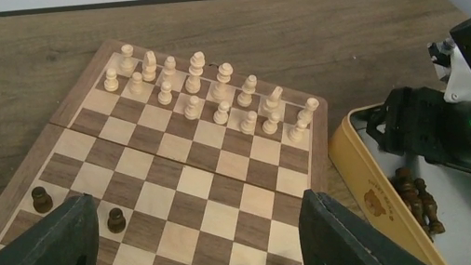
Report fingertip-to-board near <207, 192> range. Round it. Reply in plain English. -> My estimate: 26cm.
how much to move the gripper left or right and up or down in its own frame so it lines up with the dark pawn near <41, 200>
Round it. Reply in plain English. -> The gripper should go 13cm left and 14cm down.
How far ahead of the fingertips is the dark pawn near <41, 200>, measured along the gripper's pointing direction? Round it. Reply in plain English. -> Still 16cm.
